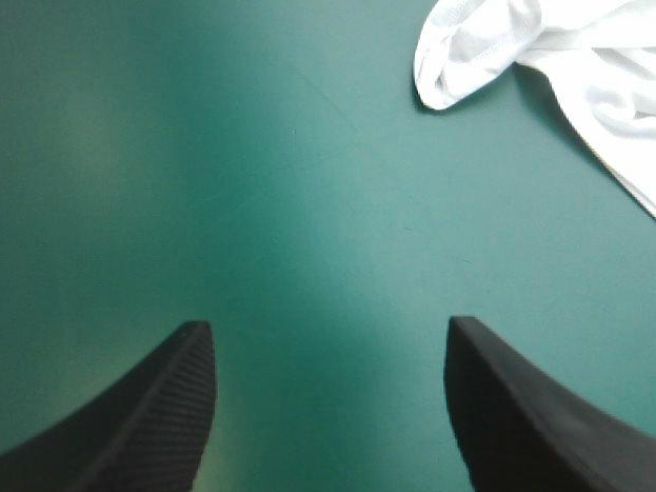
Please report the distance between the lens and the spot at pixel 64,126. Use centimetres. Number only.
39.4
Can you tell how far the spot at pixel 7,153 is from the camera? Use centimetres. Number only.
39.4
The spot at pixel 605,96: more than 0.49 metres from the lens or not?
No.
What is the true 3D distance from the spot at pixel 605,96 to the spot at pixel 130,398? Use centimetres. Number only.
37.4
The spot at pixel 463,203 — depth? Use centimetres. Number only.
36.8
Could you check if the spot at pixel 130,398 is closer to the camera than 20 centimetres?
Yes.
